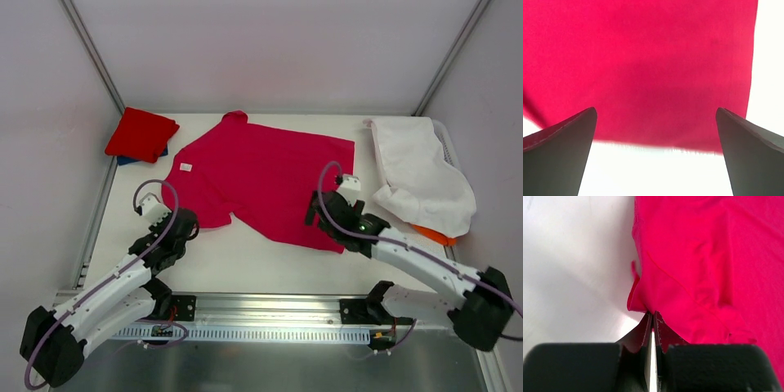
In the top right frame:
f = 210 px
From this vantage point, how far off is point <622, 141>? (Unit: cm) 27.4
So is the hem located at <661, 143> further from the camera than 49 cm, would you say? nope
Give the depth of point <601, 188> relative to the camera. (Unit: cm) 28.6
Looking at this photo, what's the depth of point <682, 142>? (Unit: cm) 25.9
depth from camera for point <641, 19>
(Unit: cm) 25.5
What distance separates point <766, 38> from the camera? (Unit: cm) 23.3
